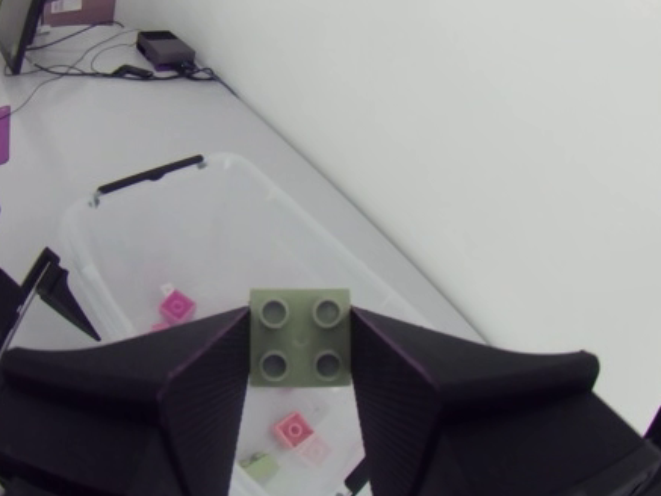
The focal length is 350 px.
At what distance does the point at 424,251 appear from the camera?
1.896 ft

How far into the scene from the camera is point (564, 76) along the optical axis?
1.063 feet

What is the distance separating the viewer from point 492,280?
0.503 m

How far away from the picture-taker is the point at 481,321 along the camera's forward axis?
0.537m

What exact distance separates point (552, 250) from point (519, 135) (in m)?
0.167

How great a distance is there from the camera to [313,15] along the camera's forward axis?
552 millimetres

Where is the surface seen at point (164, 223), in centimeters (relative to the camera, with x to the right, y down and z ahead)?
(-16.1, -2.3, 30.6)

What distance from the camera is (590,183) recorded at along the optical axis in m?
0.350

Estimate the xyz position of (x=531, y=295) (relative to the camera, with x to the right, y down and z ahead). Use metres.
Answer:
(0.309, 0.077, 0.461)

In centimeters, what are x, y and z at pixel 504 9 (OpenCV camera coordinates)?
(24.4, -31.3, 33.8)

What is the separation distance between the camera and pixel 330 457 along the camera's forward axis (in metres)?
0.328

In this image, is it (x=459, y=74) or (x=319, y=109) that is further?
(x=319, y=109)

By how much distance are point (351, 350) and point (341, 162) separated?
1.893ft

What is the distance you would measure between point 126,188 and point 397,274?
42.5 centimetres

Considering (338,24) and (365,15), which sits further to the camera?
(338,24)

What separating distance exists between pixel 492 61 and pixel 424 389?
1.581 ft

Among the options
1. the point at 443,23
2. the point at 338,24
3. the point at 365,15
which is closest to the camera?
the point at 443,23

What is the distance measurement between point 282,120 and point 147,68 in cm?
44.8

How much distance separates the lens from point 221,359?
0.069 metres

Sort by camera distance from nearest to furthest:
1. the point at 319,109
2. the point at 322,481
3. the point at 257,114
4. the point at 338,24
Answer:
the point at 322,481
the point at 338,24
the point at 319,109
the point at 257,114

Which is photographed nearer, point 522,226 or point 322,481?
point 322,481

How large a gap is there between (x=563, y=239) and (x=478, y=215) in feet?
0.454

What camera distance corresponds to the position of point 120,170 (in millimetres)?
485
